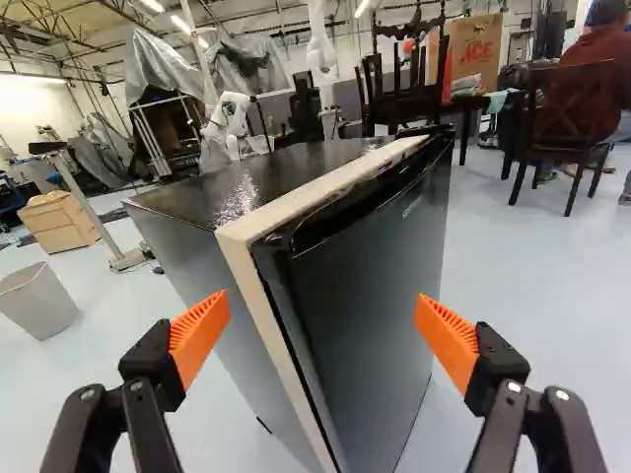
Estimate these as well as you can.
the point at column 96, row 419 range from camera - 9 centimetres
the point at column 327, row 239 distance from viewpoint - 20 centimetres
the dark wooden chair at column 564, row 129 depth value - 152 centimetres
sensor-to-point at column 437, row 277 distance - 57 centimetres
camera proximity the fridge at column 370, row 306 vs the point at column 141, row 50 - The fridge at column 370, row 306
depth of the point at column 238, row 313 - 30 centimetres
